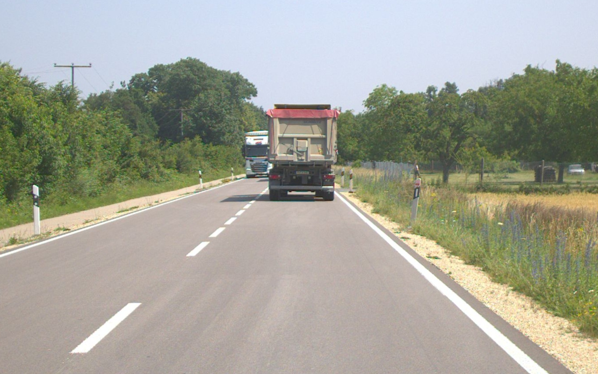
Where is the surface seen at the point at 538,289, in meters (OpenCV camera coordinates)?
(2.89, 1.23, 18.35)

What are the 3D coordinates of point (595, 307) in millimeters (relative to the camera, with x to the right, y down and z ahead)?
(2836, 1143, 14558)

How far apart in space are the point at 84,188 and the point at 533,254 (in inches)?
1828

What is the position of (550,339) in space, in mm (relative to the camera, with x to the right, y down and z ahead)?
(2251, 1352, 13599)

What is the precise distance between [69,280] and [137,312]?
195 inches

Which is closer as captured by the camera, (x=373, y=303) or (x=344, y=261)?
(x=373, y=303)

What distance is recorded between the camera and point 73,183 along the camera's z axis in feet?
198

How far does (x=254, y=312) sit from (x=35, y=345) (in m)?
2.94

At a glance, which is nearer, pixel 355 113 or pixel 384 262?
pixel 384 262

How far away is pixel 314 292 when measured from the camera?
1755 cm

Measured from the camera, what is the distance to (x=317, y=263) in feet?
72.6

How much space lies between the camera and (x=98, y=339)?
1279 cm

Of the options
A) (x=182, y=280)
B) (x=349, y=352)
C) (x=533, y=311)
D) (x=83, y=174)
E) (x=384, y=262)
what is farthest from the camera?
(x=83, y=174)

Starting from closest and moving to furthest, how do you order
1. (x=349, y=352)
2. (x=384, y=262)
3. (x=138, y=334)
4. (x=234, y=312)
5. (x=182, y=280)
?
(x=349, y=352)
(x=138, y=334)
(x=234, y=312)
(x=182, y=280)
(x=384, y=262)

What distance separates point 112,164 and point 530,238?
49.6 m

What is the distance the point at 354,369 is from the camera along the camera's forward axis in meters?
11.2

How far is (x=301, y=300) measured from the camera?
54.5 feet

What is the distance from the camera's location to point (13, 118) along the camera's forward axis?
55609 millimetres

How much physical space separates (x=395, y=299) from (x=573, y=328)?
251 cm

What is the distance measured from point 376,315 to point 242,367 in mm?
3902

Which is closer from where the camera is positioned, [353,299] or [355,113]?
[353,299]

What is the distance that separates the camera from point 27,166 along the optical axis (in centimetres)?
4814

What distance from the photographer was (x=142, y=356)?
38.9 feet
